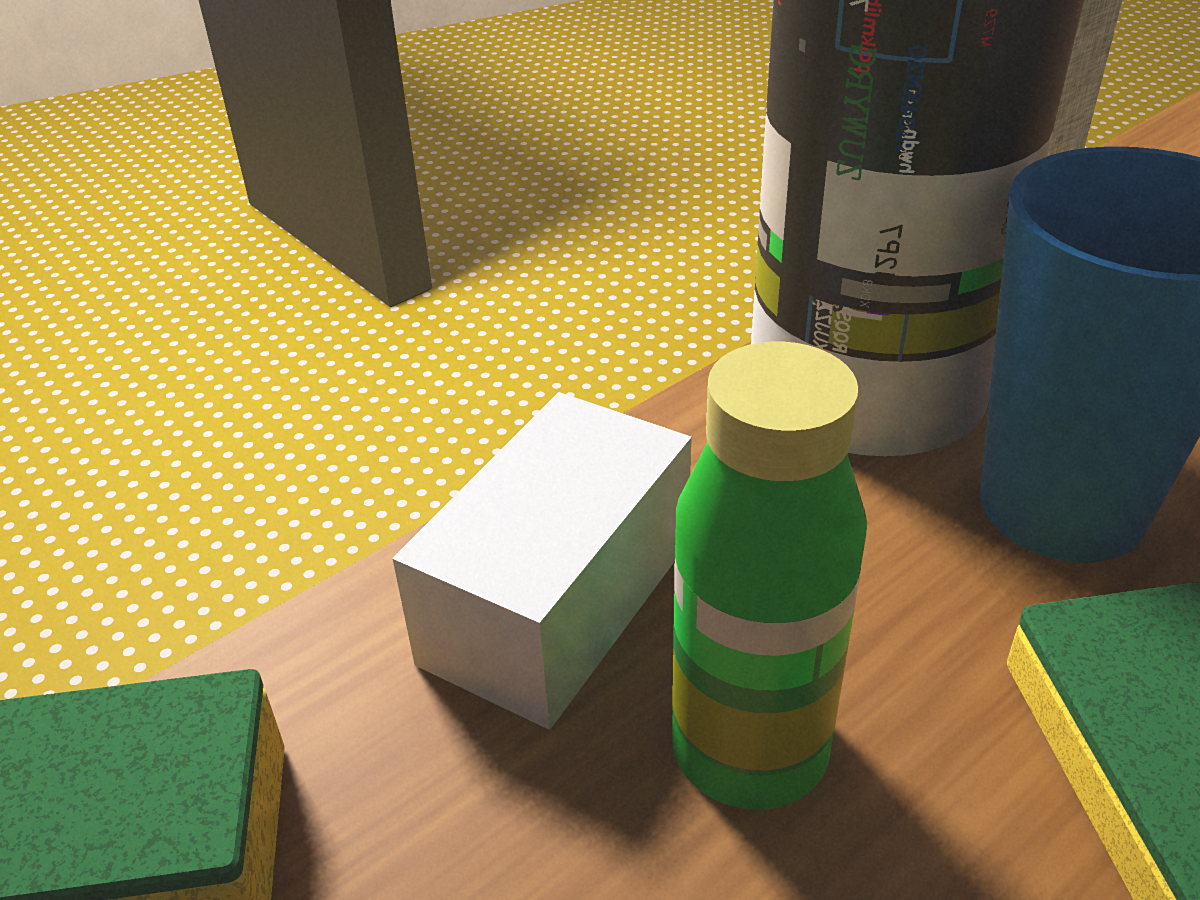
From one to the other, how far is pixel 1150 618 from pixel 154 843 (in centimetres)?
25.3

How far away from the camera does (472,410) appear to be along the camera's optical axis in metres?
1.493

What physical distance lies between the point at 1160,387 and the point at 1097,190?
0.229 feet

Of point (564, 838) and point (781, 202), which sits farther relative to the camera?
point (781, 202)

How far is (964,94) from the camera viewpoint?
1.026 ft

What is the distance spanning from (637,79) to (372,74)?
948 mm

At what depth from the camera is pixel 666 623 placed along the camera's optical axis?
0.340 meters

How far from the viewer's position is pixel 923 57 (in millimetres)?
307

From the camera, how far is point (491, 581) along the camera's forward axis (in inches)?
11.63

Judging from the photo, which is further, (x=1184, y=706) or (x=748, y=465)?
(x=1184, y=706)

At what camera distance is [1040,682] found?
302 mm

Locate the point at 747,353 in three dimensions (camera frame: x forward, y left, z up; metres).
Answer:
(0.240, -0.031, 0.020)

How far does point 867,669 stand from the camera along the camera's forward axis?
0.325 m

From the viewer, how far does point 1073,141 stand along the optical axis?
1590mm

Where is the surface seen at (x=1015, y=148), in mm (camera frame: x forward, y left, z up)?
(330, -119, 87)

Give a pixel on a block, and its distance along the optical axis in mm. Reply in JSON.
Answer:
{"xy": [544, 556], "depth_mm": 302}

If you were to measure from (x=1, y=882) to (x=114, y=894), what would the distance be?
0.024m
